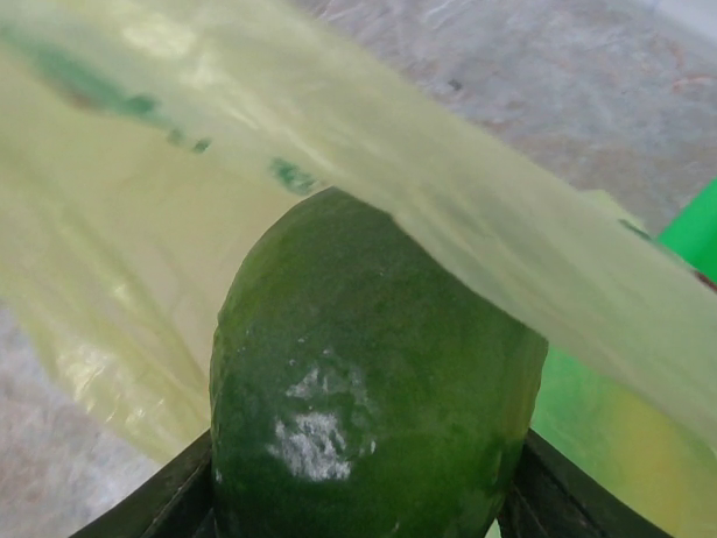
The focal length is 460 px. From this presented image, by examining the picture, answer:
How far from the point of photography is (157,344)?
0.32 metres

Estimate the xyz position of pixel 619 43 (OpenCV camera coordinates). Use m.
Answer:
(0.231, -0.200, 0.401)

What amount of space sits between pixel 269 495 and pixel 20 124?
18.90 inches

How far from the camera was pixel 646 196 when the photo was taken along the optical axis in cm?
33.7

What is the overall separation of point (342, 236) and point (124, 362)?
30.0 centimetres

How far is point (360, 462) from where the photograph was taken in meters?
0.06

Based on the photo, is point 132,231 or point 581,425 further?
point 132,231

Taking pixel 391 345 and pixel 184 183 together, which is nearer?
pixel 391 345

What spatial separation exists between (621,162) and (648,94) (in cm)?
7.6

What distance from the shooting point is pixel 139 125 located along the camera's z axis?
0.41 meters

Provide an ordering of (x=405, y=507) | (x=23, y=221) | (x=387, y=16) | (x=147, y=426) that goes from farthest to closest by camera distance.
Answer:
(x=387, y=16), (x=23, y=221), (x=147, y=426), (x=405, y=507)

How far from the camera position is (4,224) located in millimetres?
379

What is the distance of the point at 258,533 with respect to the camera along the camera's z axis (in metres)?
0.07

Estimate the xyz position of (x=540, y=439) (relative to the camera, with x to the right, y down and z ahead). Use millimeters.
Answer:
(31, 29, 78)

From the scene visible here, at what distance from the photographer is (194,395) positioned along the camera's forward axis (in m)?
0.30

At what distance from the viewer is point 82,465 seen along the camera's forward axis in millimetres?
294

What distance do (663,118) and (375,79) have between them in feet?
0.79
